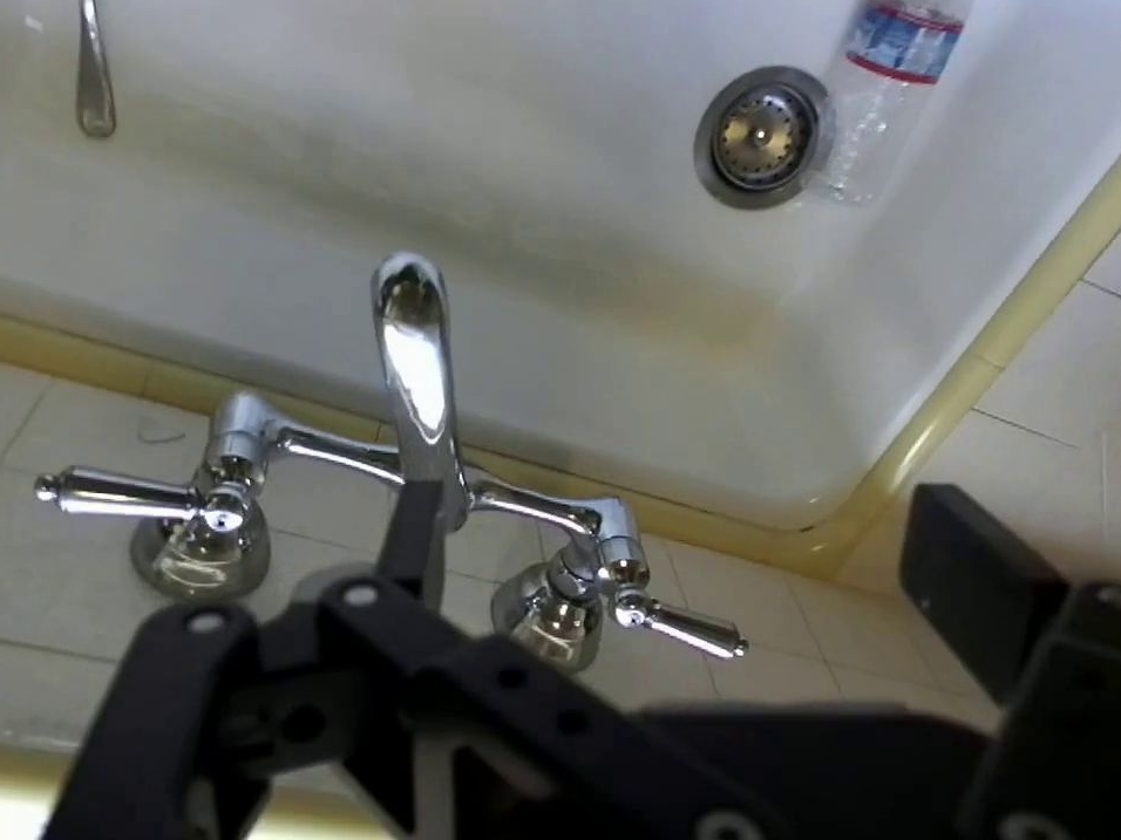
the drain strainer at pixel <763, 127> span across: 10 centimeters
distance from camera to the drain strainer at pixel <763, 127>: 67 centimeters
